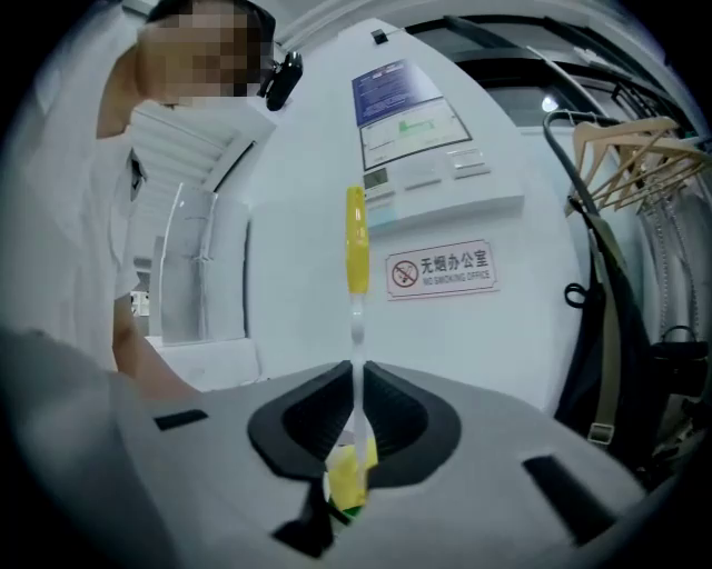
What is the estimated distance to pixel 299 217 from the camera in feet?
1.952

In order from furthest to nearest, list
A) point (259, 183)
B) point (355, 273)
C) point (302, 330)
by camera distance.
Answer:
point (259, 183) → point (302, 330) → point (355, 273)

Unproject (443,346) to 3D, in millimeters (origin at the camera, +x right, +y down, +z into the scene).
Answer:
(187, 149, 334)

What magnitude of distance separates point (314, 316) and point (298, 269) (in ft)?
0.570

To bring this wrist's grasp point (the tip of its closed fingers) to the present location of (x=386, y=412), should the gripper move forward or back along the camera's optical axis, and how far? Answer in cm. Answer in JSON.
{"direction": "back", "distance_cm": 3.1}

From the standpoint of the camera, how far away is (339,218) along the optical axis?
510mm

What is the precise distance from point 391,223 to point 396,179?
115 millimetres

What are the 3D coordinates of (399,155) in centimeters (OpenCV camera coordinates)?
(11.0, -33.0, 37.9)

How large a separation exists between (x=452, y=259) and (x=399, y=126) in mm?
420

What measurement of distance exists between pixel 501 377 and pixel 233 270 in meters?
0.998

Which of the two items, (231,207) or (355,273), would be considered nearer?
(355,273)

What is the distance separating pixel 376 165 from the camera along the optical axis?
0.411 metres

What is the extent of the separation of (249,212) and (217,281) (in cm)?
43.7

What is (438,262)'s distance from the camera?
1.188 feet

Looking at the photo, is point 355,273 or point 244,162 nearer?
point 355,273

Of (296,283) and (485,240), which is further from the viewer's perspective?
(296,283)

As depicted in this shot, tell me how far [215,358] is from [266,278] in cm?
37.6

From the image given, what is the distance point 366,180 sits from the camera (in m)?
0.409

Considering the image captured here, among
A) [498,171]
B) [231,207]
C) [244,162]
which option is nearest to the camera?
[498,171]

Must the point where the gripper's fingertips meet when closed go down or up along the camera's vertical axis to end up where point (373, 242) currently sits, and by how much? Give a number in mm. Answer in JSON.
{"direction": "up", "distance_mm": 152}

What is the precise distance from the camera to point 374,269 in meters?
0.439

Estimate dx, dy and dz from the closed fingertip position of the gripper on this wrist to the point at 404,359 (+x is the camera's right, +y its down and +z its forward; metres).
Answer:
(0.117, 0.140, 0.265)

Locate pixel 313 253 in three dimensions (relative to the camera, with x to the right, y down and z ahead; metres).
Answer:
(-0.151, -0.084, 0.543)

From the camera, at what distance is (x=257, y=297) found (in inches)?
26.29

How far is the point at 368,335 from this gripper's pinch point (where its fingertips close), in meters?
0.333

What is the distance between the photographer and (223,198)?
0.636 m

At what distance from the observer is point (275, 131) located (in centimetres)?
86.9
